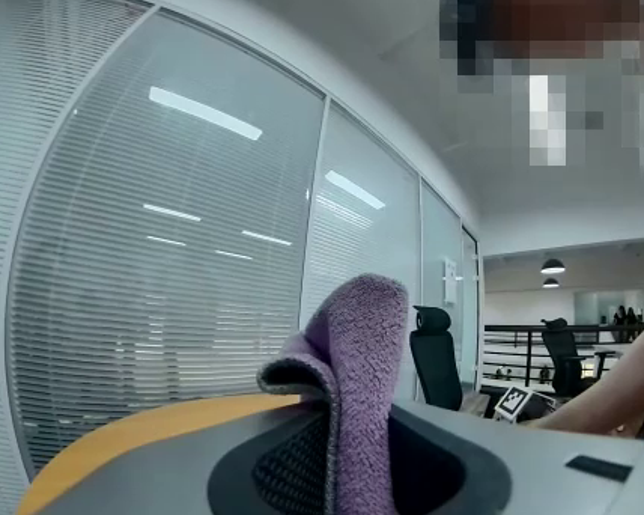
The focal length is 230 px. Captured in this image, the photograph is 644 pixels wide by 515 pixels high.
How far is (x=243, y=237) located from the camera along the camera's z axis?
908mm

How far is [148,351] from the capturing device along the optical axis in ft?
2.05

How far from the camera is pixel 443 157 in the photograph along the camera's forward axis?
8.212ft

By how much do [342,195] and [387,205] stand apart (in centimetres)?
44.2

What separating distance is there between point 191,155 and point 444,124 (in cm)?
303.1

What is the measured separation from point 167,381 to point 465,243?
3.32 m

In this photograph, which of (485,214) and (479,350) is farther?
(485,214)

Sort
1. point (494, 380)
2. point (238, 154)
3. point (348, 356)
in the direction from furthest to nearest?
point (494, 380) → point (238, 154) → point (348, 356)

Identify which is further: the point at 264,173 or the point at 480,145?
the point at 480,145

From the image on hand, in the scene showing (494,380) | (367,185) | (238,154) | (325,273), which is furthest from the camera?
(494,380)

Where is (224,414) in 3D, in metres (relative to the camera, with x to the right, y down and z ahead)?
(-0.303, 0.458, 0.563)

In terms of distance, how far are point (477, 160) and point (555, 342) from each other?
9.154 ft

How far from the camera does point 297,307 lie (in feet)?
3.30

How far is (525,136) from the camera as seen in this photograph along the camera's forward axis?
223.7 centimetres

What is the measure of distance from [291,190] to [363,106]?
105.8 centimetres

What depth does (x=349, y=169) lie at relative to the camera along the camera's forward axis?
1.37 meters

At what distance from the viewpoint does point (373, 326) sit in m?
0.09

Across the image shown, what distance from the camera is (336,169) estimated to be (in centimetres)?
129.2

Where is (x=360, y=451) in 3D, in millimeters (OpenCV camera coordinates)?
(13, 74, 68)

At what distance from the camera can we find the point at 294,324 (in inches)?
38.78

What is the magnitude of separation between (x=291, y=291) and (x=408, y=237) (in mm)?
1109

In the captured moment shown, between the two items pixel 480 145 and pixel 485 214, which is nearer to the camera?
pixel 480 145

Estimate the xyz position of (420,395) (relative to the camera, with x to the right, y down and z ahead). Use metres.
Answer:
(0.773, 1.092, 1.497)
